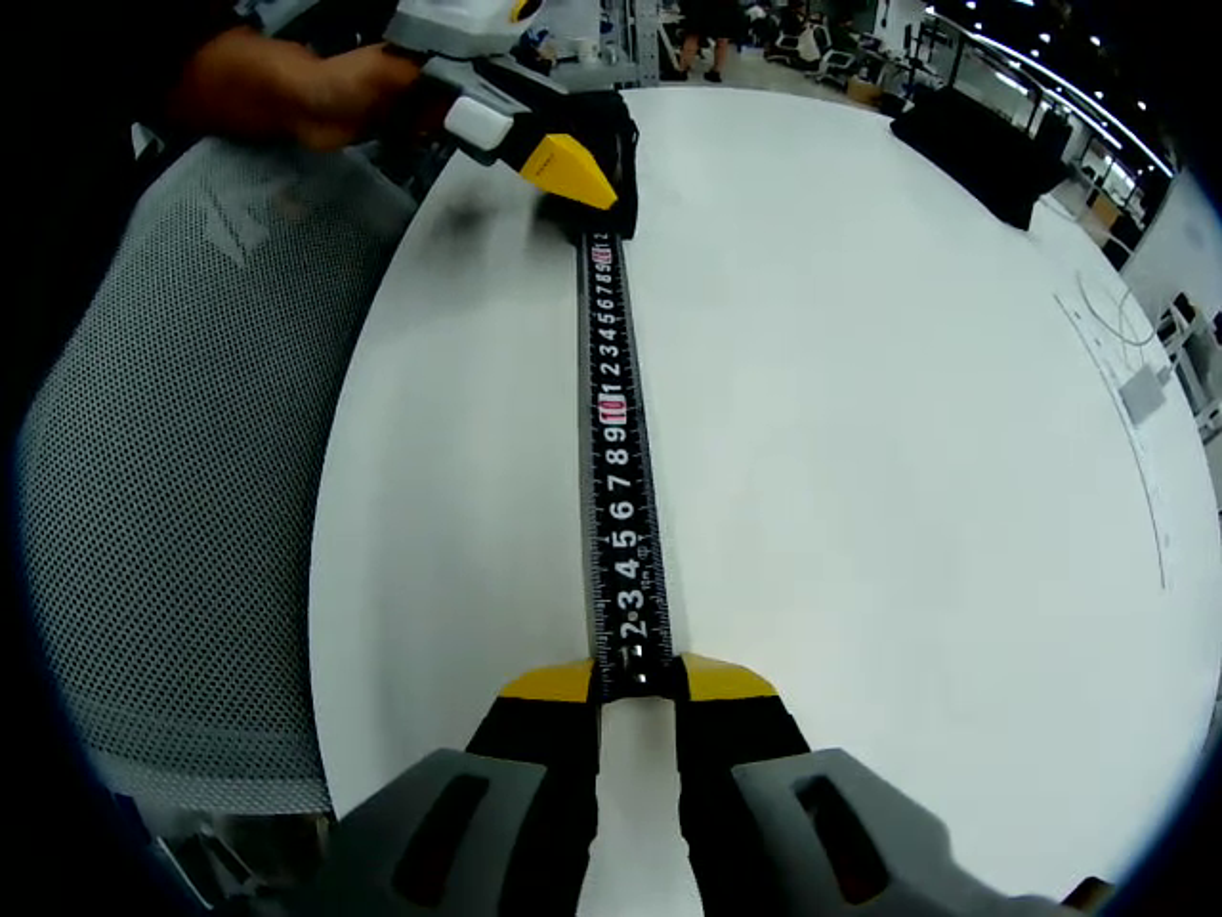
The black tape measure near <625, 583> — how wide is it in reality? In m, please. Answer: Around 0.022 meters
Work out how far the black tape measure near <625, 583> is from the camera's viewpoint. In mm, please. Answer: Around 122 millimeters
